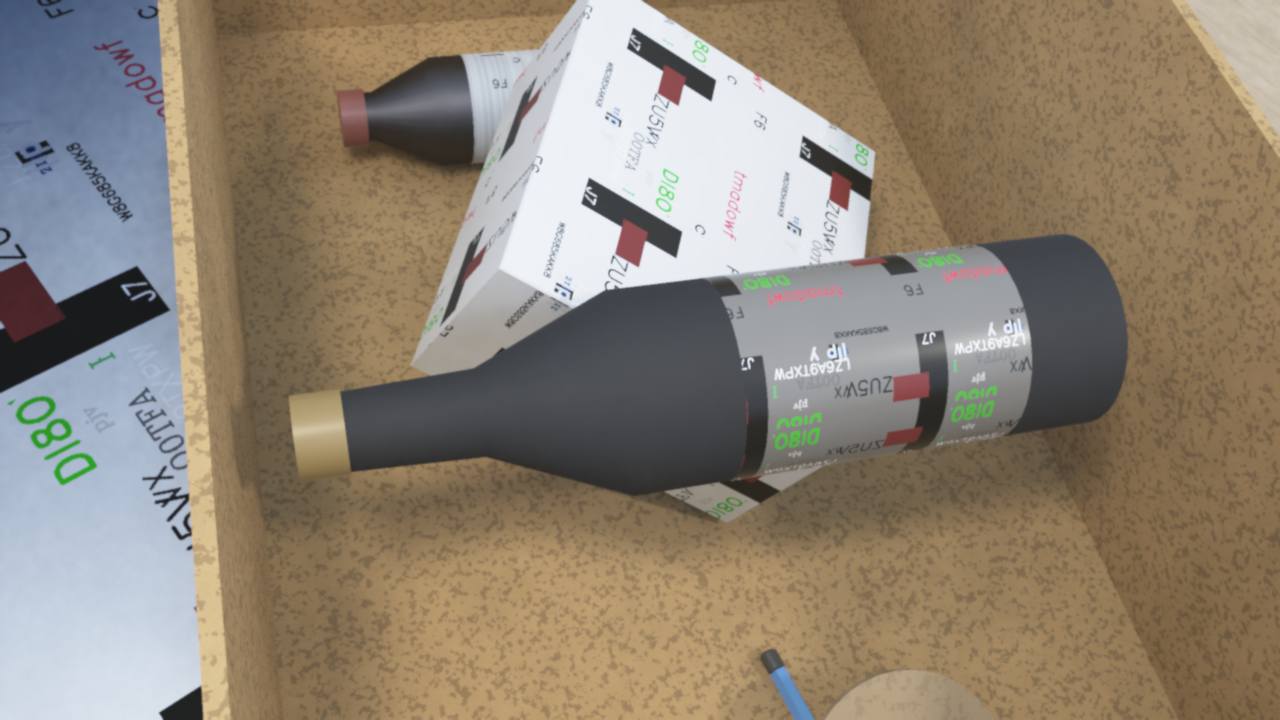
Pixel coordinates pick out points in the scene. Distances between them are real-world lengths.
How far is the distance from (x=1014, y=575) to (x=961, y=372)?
0.634ft

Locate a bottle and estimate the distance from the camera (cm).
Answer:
[760, 372], 43.9 cm

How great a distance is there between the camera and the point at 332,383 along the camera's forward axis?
61.9cm

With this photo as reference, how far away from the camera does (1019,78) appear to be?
0.639 m

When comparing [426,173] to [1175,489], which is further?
[426,173]

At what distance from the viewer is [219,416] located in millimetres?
396

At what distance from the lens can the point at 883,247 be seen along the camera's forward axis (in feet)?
2.356

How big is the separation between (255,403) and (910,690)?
327mm

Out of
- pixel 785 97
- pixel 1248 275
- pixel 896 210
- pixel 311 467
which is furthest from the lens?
pixel 896 210

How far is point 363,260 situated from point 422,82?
0.321ft

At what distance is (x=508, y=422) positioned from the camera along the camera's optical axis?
437mm

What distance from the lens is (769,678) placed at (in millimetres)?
564

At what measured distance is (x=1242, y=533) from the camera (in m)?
0.523

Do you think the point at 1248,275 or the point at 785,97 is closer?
the point at 1248,275

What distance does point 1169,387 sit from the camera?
55.6cm

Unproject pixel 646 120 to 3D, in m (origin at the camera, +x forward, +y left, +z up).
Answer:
(0.564, -0.003, 0.106)

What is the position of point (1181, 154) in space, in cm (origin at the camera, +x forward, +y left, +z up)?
(53.0, -22.5, 8.5)

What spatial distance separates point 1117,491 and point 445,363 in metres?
0.320
